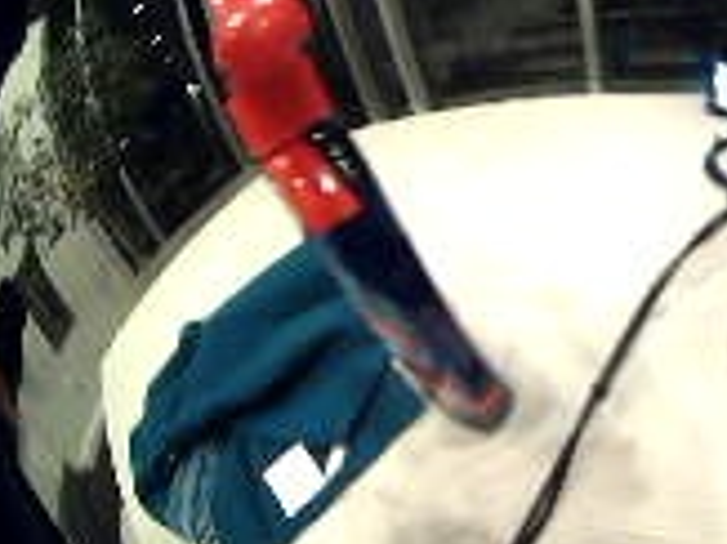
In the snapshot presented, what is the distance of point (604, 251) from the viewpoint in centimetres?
23.7

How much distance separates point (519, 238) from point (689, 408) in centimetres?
19.8

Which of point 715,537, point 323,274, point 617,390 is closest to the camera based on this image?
point 715,537

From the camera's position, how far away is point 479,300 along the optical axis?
0.889 ft

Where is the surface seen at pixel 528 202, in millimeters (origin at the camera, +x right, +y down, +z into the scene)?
(155, -67, 321)

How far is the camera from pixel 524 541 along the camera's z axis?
14.4 cm

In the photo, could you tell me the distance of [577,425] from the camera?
16.4cm

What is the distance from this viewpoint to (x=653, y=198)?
0.24 meters

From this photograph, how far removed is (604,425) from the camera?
0.16 metres

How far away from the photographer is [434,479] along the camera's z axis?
0.20 m

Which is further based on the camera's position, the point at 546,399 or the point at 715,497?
the point at 546,399

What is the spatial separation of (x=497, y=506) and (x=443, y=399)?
6.8cm

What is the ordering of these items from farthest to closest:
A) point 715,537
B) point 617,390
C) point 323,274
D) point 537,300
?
point 323,274 → point 537,300 → point 617,390 → point 715,537

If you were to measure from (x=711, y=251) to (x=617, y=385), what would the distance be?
0.14 m

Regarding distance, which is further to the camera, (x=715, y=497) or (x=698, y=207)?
(x=698, y=207)

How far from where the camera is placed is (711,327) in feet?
0.50

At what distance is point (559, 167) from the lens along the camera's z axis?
13.19 inches

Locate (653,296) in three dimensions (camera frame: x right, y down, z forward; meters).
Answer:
(0.174, 0.019, 0.174)

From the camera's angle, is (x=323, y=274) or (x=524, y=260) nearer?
(x=524, y=260)

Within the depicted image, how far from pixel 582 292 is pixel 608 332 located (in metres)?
0.04

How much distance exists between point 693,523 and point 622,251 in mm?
204

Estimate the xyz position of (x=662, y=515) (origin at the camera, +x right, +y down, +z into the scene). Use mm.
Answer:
(127, 130, 112)

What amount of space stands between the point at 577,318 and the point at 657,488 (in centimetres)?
12.5
